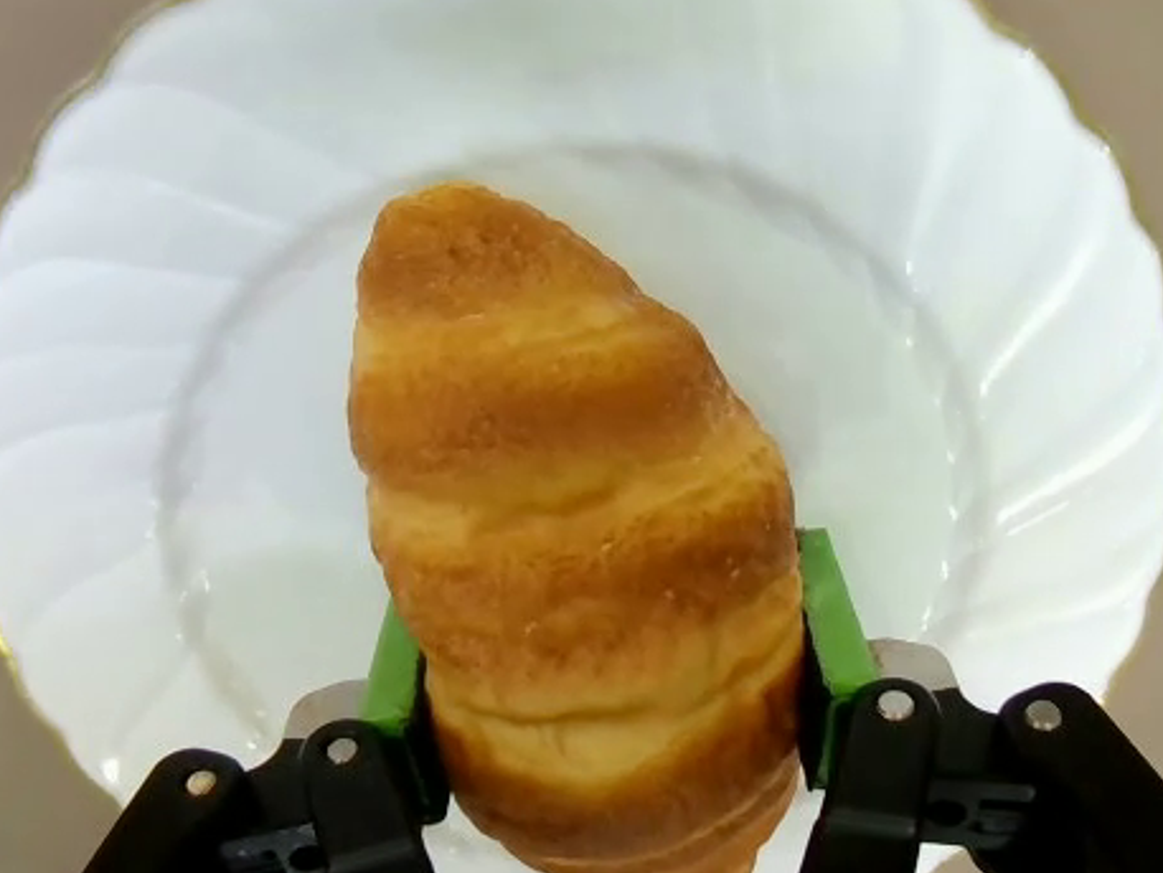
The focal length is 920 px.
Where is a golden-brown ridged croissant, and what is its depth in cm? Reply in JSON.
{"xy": [570, 485], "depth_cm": 11.1}
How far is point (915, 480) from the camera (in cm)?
14.6
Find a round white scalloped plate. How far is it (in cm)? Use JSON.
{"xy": [976, 232], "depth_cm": 12.9}
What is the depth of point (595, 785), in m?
0.11
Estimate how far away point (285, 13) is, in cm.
11.7
